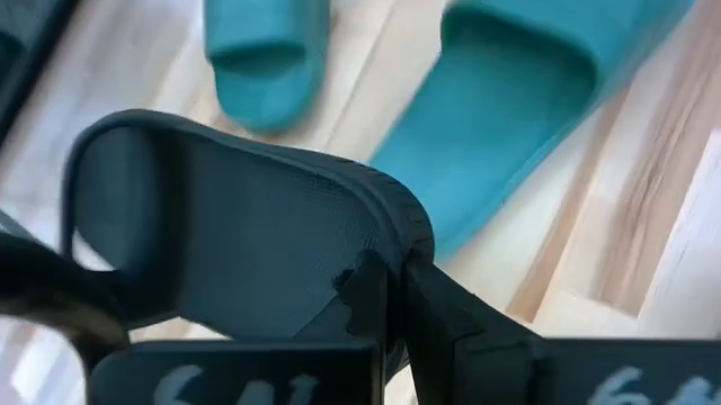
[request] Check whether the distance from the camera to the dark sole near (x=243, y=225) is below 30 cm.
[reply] yes
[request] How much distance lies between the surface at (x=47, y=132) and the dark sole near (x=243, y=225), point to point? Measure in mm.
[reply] 467 mm
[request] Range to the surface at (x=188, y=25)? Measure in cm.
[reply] 39.0 cm
